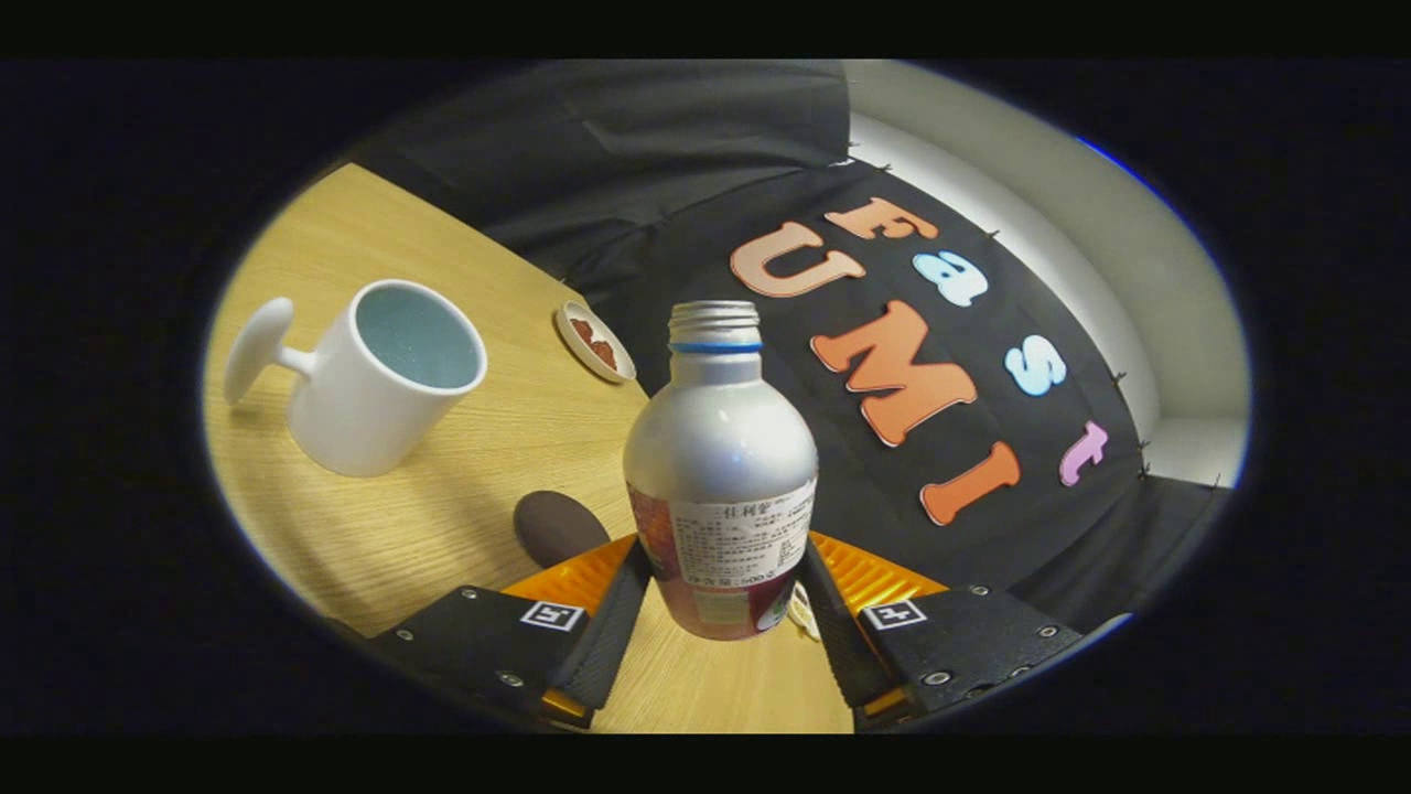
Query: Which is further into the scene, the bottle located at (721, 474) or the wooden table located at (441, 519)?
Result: the wooden table
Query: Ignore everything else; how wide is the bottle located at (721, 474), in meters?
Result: 0.061 m
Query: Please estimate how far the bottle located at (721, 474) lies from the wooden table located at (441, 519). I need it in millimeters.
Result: 182 mm
